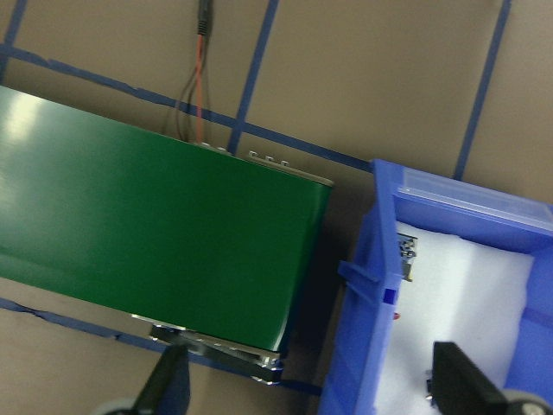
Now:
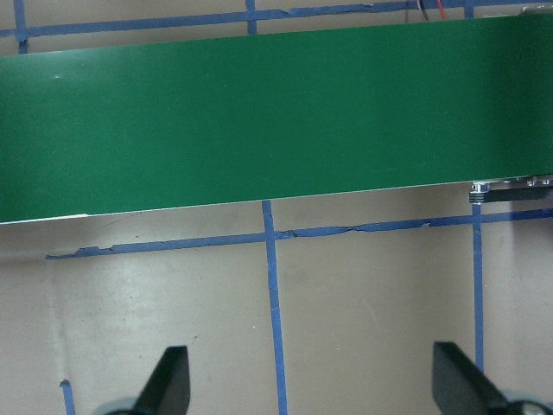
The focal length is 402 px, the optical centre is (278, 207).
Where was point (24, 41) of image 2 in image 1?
out of view
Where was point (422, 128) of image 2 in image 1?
[86, 233]
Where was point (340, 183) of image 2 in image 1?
out of view
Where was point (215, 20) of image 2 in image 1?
out of view
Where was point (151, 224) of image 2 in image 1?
out of view
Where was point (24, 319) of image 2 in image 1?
out of view
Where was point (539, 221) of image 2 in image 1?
[240, 379]
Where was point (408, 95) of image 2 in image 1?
[85, 193]
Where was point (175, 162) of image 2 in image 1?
out of view
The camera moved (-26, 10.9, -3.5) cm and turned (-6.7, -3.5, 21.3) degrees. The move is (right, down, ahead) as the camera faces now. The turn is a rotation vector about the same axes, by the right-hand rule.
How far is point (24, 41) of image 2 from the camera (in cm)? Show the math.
In image 1: out of view, so can't triangulate
Depth by eye ≈ 42.0 cm
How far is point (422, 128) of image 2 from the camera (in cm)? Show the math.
In image 1: (86, 233)
Lens distortion: small
Corrected for the turn = (86, 233) rotated by (6.7, 3.5, -21.3) degrees = (130, 248)
Disparity in x = 130 - 422 = -292 px
Pixels from centre = 130 - 278 = -148 px
Depth = (focal length × move right - pixels from centre × move ahead) / disparity = (402 × (-26) - (-148) × (-3.5)) / (-292) = (-10452 - 518) / (-292) = -10970 / (-292) = 37.6 cm
